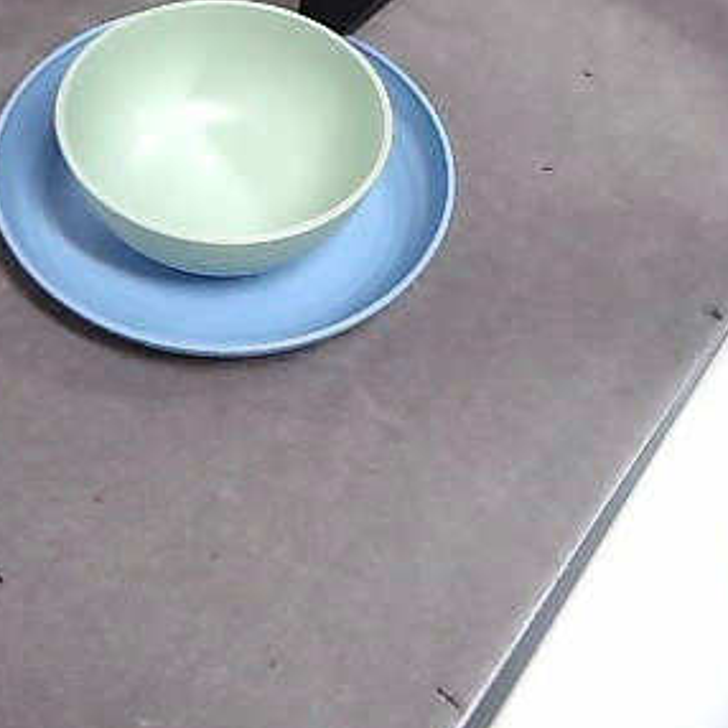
For my lab report, what is the width of the bowl at (x=220, y=123)?
Answer:
About 13.7 cm across.
